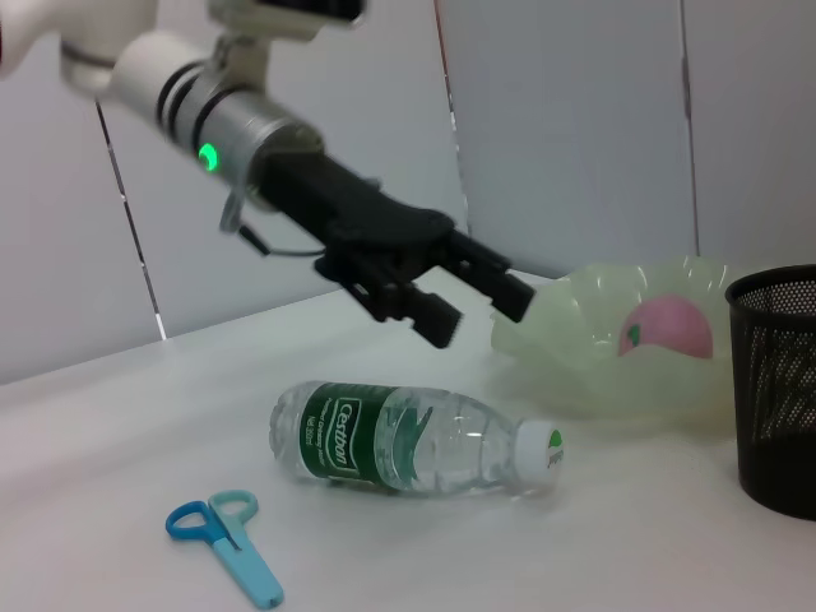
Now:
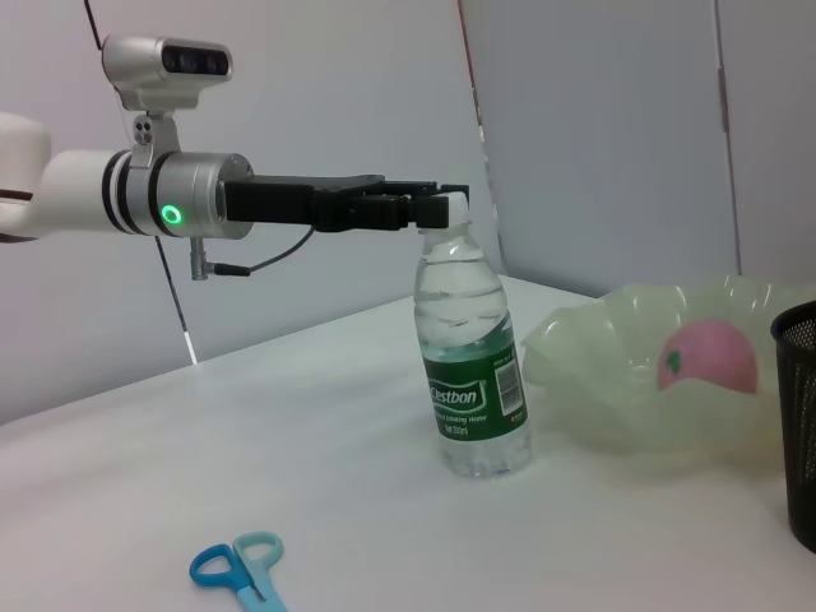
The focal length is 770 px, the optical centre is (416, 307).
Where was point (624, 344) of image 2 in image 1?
[587, 321]
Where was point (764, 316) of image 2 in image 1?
[719, 291]
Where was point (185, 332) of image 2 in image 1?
[156, 313]
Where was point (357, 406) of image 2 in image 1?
[328, 378]
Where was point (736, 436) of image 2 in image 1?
[691, 401]
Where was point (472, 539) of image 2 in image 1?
[441, 495]
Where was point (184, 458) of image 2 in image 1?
[156, 425]
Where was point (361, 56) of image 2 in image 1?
[336, 39]
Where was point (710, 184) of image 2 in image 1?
[672, 170]
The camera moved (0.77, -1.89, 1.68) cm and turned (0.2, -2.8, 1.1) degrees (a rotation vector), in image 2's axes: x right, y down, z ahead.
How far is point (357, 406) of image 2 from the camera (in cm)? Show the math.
Same point in image 1: (328, 378)
Lens distortion: small
Corrected for the turn = (328, 378) rotated by (-0.2, 2.8, -1.1) degrees = (367, 382)
Parallax in y = 382 - 406 = -24 px
Pixels from centre = 382 - 307 = 75 px
Depth = (focal length · move down - pixels from centre · move ahead) / parallax = (770 · (-1.89) - 75 · 1.68) / (-24) = (-1455.3 - 126) / (-24) = -1581.3 / (-24) = 65.9 cm
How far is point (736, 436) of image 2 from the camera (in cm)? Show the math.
Same point in image 1: (691, 401)
Lens distortion: small
Corrected for the turn = (691, 401) rotated by (-0.2, 2.8, -1.1) degrees = (736, 400)
Parallax in y = 400 - 436 = -36 px
Pixels from centre = 400 - 307 = 93 px
Depth = (focal length · move down - pixels from centre · move ahead) / parallax = (770 · (-1.89) - 93 · 1.68) / (-36) = (-1455.3 - 156.24) / (-36) = -1611.54 / (-36) = 44.8 cm
